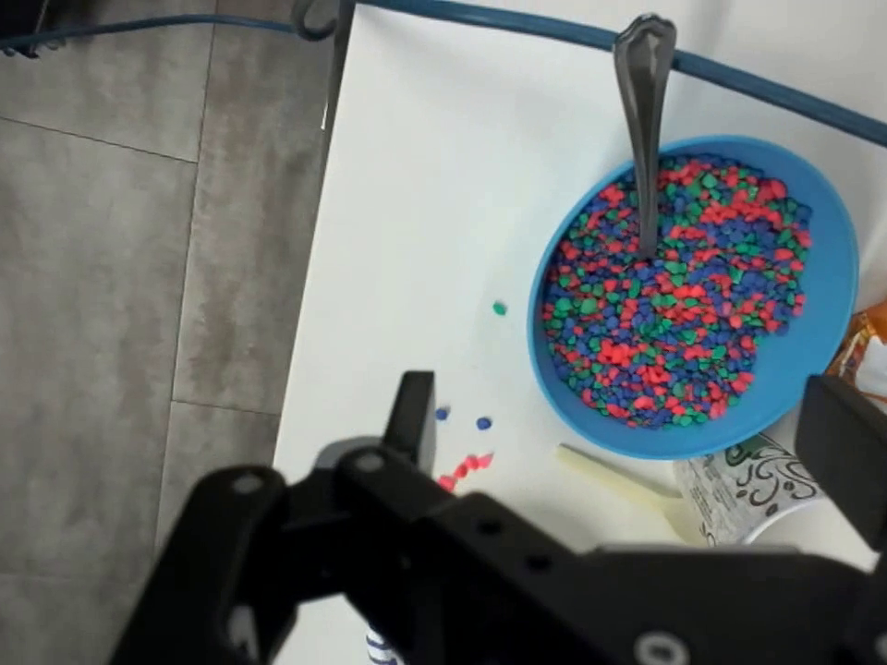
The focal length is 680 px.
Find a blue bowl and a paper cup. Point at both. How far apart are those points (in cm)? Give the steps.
Blue bowl: at (819, 323), depth ≈ 37.8 cm
Paper cup: at (743, 480), depth ≈ 37.5 cm
Gap across the image ≈ 9.7 cm
Depth gap = 37.8 - 37.5 = 0.3 cm
Total distance = sqrt(gap across the image^2 + depth gap^2) = sqrt(9.7^2 + 0.3^2) = 9.7 cm
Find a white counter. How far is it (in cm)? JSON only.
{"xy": [420, 204], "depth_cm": 36.7}
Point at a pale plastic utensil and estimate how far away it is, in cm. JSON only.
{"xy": [615, 475], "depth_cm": 45.2}
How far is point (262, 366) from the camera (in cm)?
132.3
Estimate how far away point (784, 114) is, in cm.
37.8
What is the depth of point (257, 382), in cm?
133.6
